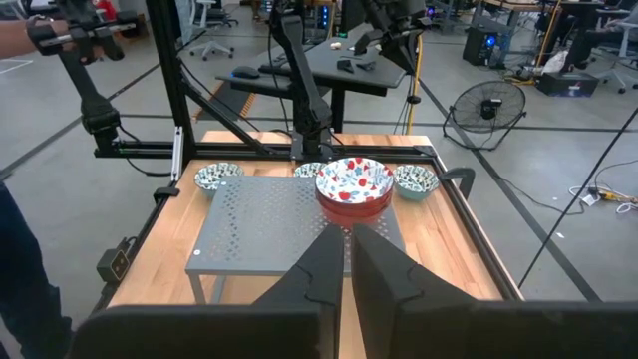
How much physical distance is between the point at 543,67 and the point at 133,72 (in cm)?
525.7

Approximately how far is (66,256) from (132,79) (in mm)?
2832

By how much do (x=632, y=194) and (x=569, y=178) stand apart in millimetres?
379

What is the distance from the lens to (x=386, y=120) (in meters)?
3.25

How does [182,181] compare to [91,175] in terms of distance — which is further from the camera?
[91,175]

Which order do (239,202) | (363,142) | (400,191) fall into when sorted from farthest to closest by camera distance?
(363,142) → (400,191) → (239,202)

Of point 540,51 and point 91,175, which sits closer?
point 91,175

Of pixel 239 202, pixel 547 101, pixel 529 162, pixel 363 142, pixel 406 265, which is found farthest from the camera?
pixel 547 101

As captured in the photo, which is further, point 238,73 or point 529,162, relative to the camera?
point 529,162

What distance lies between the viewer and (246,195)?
0.58m

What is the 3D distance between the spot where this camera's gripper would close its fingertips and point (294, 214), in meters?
0.44

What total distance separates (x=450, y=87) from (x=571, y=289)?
2955 millimetres

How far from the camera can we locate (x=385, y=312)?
72 millimetres

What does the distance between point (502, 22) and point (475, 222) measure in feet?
18.75

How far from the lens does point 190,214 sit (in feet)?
2.50

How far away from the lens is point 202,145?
0.98 m

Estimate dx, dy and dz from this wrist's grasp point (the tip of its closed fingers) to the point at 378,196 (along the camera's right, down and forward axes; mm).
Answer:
(78, 3, 350)

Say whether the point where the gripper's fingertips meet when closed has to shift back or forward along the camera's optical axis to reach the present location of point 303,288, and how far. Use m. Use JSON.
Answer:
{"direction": "back", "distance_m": 0.046}

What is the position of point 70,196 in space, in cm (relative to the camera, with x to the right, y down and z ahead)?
(-160.0, 9.8, 208.6)

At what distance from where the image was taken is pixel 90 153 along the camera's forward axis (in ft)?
8.28

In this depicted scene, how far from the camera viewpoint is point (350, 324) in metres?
0.55

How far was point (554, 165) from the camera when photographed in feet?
8.60

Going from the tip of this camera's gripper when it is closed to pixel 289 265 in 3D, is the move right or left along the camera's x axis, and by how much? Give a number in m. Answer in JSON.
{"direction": "left", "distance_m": 0.048}

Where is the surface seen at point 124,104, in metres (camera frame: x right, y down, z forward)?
(-1.969, -0.798, 3.293)

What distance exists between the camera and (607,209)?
217.8cm

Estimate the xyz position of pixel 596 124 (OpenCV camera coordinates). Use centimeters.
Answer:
(287.0, -59.1, 327.0)

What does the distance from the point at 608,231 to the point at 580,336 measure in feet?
8.82
